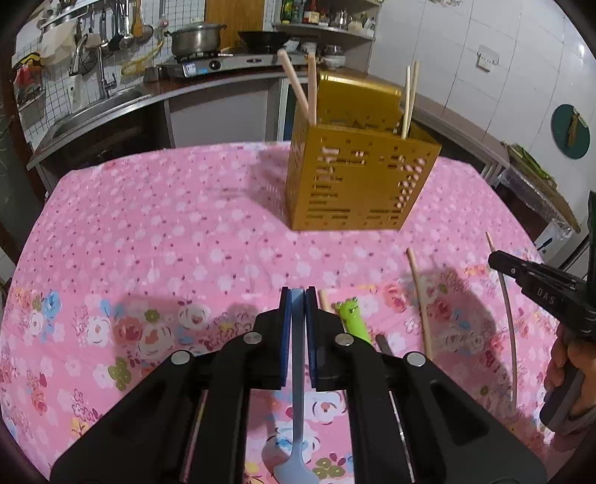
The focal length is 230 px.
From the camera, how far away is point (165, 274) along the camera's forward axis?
0.208m

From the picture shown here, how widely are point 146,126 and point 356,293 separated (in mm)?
1020

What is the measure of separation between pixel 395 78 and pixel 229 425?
1.884 metres

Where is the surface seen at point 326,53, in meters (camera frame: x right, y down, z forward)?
(0.223, -1.440, 1.330)

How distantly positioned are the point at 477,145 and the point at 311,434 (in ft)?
3.704

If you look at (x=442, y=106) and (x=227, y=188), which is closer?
(x=227, y=188)

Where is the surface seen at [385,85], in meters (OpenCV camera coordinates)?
(0.106, -0.188, 0.220)

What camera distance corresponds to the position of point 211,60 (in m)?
0.716

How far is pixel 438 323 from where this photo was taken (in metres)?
0.213

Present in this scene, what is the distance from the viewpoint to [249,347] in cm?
6.9

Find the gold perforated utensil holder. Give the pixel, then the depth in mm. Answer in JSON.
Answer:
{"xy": [354, 178], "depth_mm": 224}

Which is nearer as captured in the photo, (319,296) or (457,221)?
(319,296)

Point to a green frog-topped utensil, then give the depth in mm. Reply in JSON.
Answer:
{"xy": [352, 317], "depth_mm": 199}

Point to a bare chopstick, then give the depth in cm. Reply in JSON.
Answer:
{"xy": [421, 303], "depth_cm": 22.4}

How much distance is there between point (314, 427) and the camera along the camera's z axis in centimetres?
14.2

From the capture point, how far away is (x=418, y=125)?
92.2 centimetres

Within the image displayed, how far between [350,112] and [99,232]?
353 millimetres

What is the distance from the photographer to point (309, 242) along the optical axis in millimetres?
262

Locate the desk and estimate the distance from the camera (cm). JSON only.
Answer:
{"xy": [148, 231], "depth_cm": 23.8}

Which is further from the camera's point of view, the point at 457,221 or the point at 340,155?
the point at 457,221

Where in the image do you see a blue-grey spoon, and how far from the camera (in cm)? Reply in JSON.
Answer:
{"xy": [297, 411], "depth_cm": 9.9}

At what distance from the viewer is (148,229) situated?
9.43 inches
